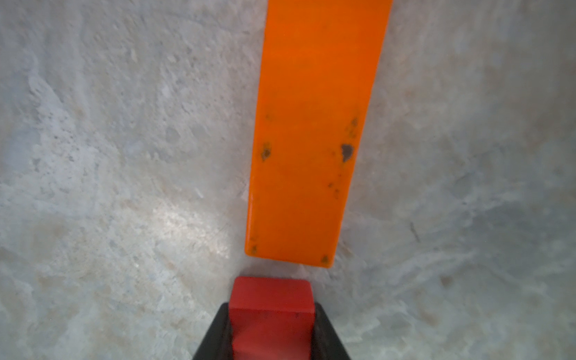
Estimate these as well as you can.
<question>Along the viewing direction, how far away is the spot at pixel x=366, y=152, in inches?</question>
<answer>3.2 inches</answer>
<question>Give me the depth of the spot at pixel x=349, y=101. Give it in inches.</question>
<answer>2.5 inches</answer>
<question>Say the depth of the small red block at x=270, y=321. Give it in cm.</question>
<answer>8.0 centimeters</answer>
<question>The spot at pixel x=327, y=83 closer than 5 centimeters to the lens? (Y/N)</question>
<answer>N</answer>
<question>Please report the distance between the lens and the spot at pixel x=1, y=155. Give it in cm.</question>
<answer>8.2 centimeters</answer>
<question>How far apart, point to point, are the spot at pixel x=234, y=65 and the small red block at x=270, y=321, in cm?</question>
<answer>8.1 centimeters</answer>
